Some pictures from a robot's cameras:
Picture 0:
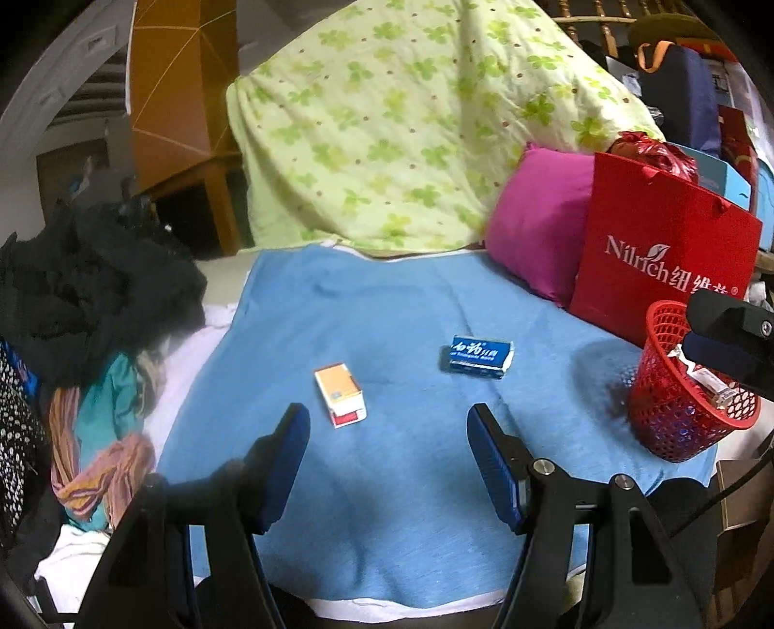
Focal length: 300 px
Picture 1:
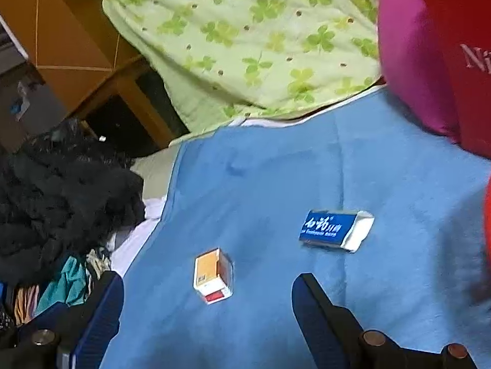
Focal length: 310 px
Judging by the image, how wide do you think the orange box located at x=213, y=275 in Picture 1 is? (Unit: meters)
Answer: 0.062
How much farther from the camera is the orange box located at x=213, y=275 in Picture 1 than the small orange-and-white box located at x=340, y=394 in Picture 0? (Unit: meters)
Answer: 0.094
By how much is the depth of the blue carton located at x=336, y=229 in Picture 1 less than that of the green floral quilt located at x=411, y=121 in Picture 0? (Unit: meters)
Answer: 0.509
